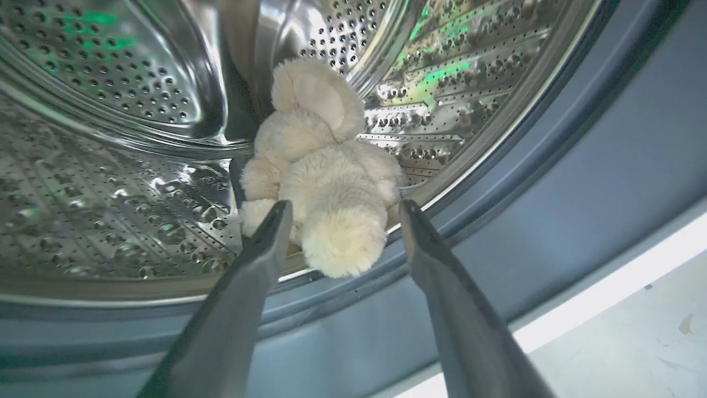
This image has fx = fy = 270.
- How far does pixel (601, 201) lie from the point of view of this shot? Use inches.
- 5.2 inches.
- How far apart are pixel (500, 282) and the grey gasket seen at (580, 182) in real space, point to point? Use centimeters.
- 7.0 centimeters.
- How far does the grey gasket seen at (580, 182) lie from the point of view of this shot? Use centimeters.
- 14.1 centimeters.
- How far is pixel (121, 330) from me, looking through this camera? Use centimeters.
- 12.6 centimeters.
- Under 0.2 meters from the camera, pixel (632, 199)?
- Yes.
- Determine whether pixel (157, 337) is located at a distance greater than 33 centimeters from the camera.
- No.
